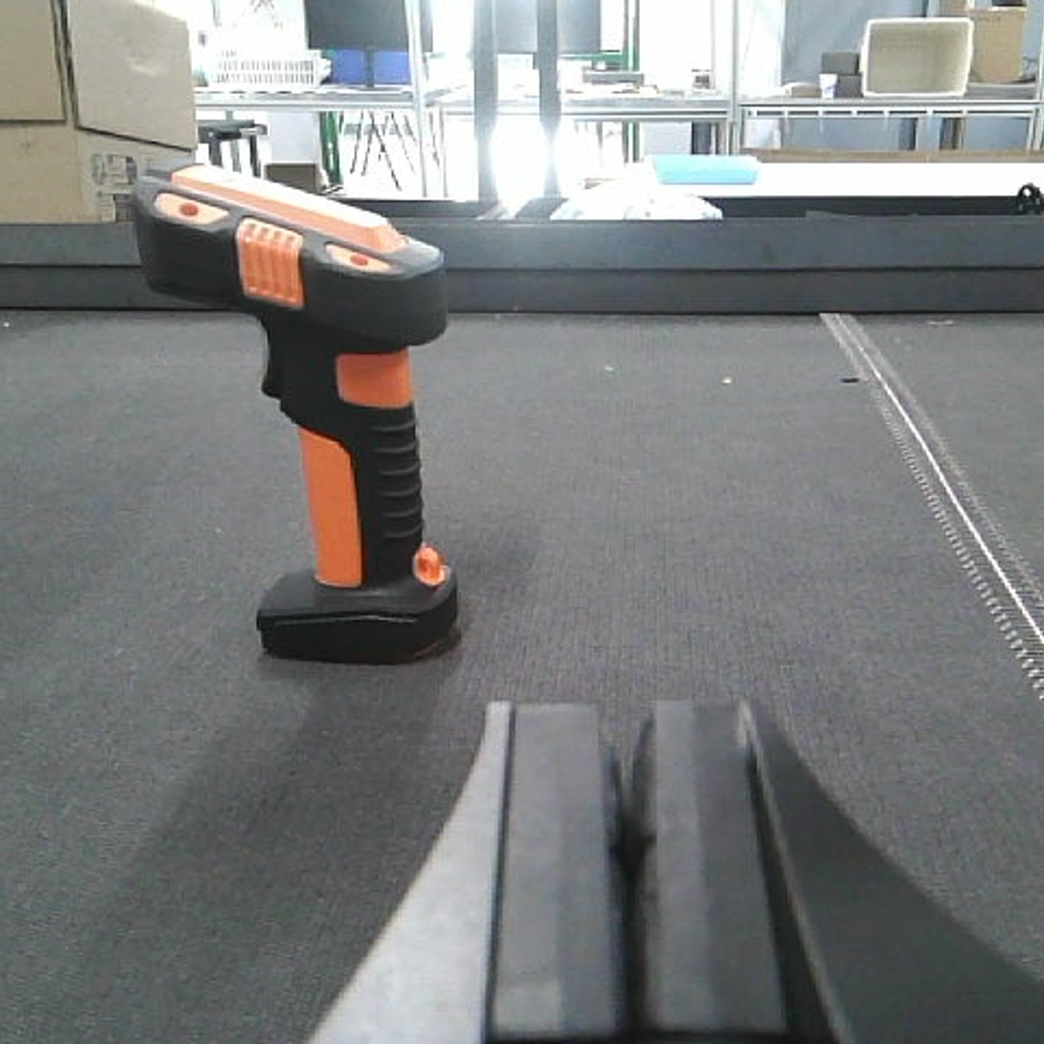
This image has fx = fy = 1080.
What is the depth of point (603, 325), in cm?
95.3
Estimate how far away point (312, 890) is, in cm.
31.7
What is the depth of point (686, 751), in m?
0.102
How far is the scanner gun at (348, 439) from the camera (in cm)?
40.8
